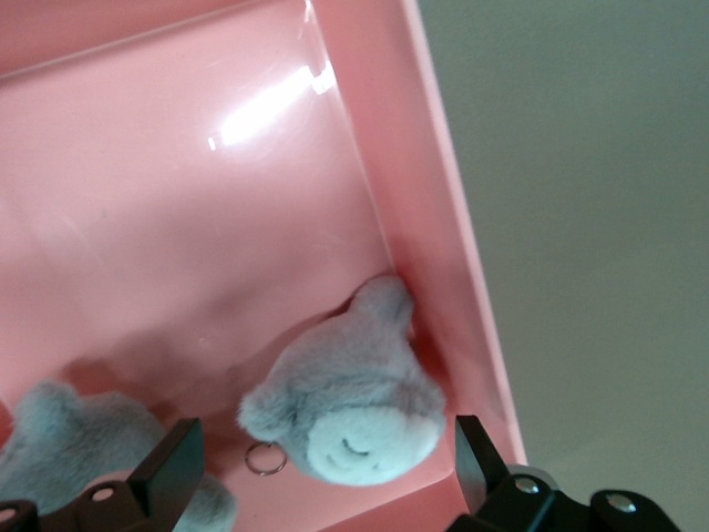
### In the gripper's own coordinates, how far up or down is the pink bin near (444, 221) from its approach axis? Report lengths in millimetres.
up by 77 millimetres

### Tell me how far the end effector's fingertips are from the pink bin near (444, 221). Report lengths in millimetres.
approx. 90 millimetres

